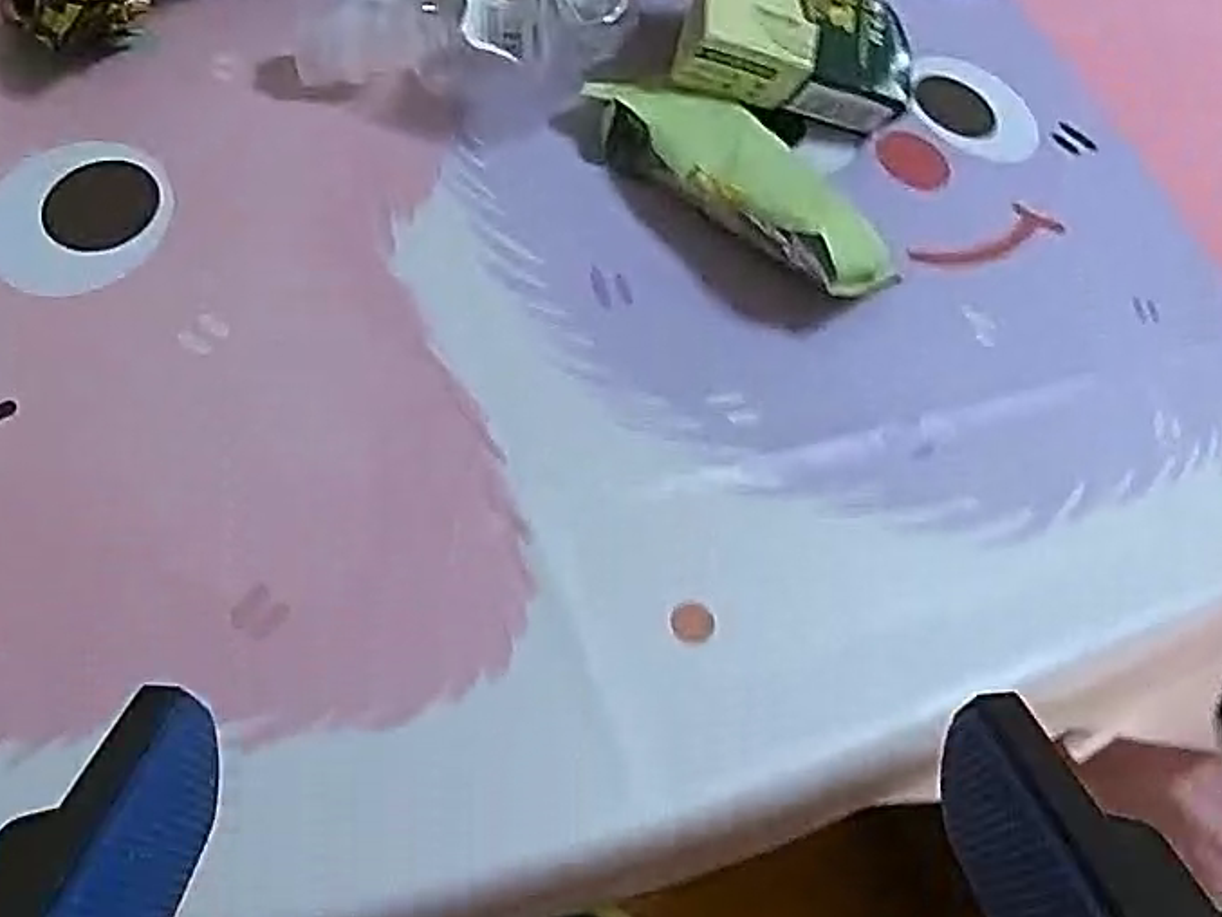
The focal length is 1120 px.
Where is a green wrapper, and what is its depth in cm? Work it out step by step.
Location: (694, 145)
Edge pixels: (591, 86), (892, 262)
Apparent size = sqrt((892 - 591)**2 + (262 - 86)**2) = 349 px
Actual size ~ 13.3 cm
Depth = focal length * actual size / apparent size = 1120 * 13.3 / 349 = 42.7 cm
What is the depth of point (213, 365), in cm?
33.2
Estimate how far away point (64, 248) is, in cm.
34.5
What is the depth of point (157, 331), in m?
0.335
